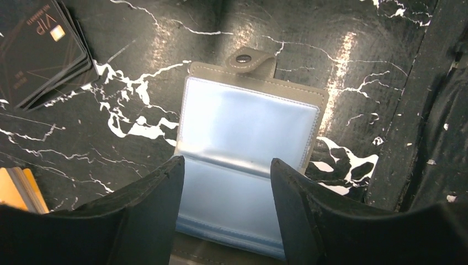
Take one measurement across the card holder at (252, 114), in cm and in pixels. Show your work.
Actual size: about 13.5 cm
Edges: (214, 241), (266, 53)
Apparent size = sqrt((266 - 214)^2 + (241 - 53)^2) = 195 px
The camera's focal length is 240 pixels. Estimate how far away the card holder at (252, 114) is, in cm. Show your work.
Distance from the camera = focal length * actual size / apparent size = 240 * 13.5 / 195 = 16.6 cm
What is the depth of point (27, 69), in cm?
20.0
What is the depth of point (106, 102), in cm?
20.4
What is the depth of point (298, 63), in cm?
17.6
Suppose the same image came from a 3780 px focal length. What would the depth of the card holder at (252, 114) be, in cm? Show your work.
Distance from the camera = focal length * actual size / apparent size = 3780 * 13.5 / 195 = 261.7 cm
